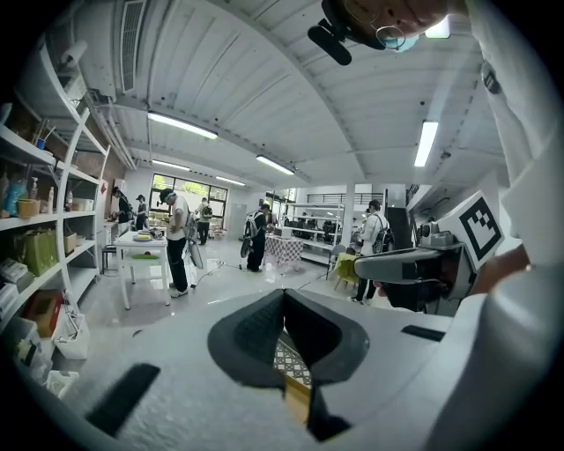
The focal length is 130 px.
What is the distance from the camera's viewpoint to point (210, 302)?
4.832 ft

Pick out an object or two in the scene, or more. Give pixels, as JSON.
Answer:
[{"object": "container", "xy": [295, 401]}]

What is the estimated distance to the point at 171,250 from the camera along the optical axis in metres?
1.360

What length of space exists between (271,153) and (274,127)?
104.4 centimetres

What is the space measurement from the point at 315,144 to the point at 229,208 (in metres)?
4.224

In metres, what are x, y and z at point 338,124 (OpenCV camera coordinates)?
(0.871, -1.512, 1.655)

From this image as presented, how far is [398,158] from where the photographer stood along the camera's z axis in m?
2.273

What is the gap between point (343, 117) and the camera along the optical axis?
1648 millimetres

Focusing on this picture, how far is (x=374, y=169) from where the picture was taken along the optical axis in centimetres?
310.8

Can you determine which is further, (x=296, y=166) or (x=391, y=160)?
(x=296, y=166)

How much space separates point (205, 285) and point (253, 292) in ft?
2.561

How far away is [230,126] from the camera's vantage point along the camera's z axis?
2143mm

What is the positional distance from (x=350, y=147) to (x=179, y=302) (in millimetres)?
3682

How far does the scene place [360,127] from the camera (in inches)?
69.15

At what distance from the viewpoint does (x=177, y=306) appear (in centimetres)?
120.9

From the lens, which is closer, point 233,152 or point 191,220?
point 191,220

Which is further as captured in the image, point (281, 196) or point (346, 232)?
point (281, 196)

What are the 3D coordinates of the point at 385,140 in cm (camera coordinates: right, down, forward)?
(195.4, -156.9, 187.3)
